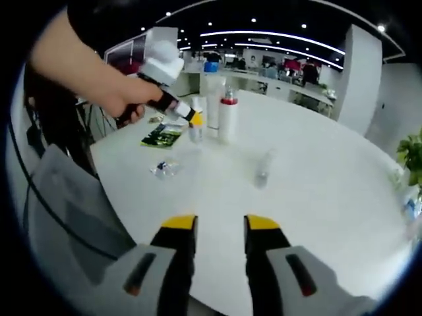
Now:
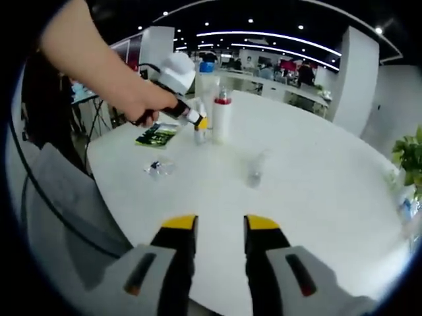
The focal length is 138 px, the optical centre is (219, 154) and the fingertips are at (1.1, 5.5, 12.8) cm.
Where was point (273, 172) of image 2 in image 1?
[278, 171]
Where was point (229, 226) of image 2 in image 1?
[230, 226]
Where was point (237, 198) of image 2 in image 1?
[240, 199]
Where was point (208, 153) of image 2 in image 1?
[214, 153]
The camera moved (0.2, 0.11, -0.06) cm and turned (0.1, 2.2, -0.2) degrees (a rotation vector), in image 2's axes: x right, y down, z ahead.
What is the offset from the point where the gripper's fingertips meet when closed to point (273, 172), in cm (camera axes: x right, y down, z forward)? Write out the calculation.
In image 1: (278, 171)
Lens distortion: small
Without the rotation = (278, 171) rotated by (-0.1, -2.2, 0.2) degrees = (272, 171)
Shift in x = 272 − 273 = -1 px, too small to triangulate
Depth ≈ 31.8 cm
Right of the camera ≈ 13.2 cm
Down from the camera ≈ 4.4 cm
Offset = (right, down, depth) − fingertips = (13.2, 4.4, 31.8) − (1.1, 5.5, 12.8) = (12.1, -1.1, 19.0) cm
Between the fingers? no
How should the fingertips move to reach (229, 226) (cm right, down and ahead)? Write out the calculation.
In image 1: (230, 226)
Lens distortion: small
Without the rotation = (230, 226) rotated by (-0.1, -2.2, 0.2) degrees = (224, 226)
Shift in x = 224 − 229 = -5 px, too small to triangulate
Depth ≈ 20.6 cm
Right of the camera ≈ 1.7 cm
Down from the camera ≈ 11.9 cm
Offset = (right, down, depth) − fingertips = (1.7, 11.9, 20.6) − (1.1, 5.5, 12.8) = (0.6, 6.4, 7.8) cm
Between the fingers? no
